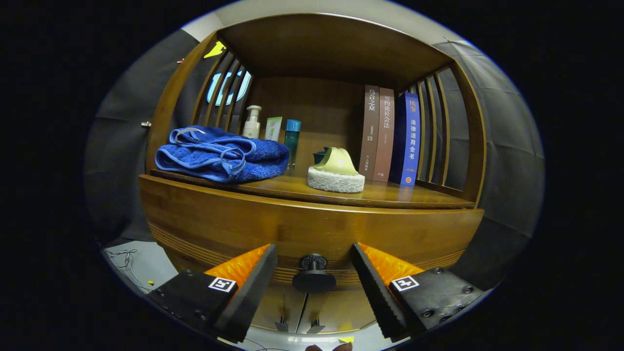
1. Along the viewing direction, how far away is the teal bottle at (292, 139)? I need it in centimeters.
The camera is separated from the teal bottle at (292, 139) by 38.3 centimetres.
2. Along the viewing direction, how far away is the folded blue towel at (222, 155)? I need it in centimeters.
The camera is separated from the folded blue towel at (222, 155) by 13.2 centimetres.
3. Along the viewing direction, how far away is the point at (321, 230)? I need it in centimeters.
The camera is separated from the point at (321, 230) by 13.7 centimetres.
4. Along the viewing direction, how far away is the yellow-green handle at (337, 161)? I need it in centimeters.
The camera is separated from the yellow-green handle at (337, 161) by 18.8 centimetres.
5. Along the viewing direction, how far away is the point at (372, 175)? I need it in centimeters.
The camera is separated from the point at (372, 175) by 34.4 centimetres.
6. Along the viewing direction, how far away is the pump bottle at (252, 123)? I need it in centimeters.
The camera is separated from the pump bottle at (252, 123) by 36.5 centimetres.
